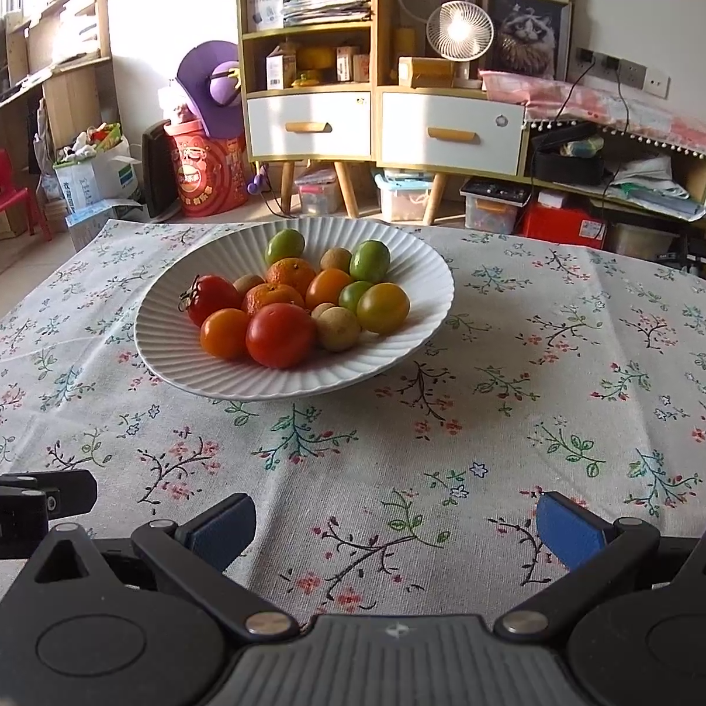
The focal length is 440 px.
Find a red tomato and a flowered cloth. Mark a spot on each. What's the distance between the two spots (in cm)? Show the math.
Red tomato: at (280, 334), depth ≈ 22.5 cm
Flowered cloth: at (618, 384), depth ≈ 25.5 cm
Gap across the image ≈ 20.6 cm
Depth gap = 25.5 − 22.5 = 3.0 cm
Total distance = √(gap across the image² + depth gap²) = √(20.6² + 3.0²) = 20.8 cm
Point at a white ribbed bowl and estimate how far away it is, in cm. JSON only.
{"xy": [166, 336], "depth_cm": 24.1}
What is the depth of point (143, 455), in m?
0.22
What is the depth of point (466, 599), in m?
0.17
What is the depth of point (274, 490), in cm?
20.5
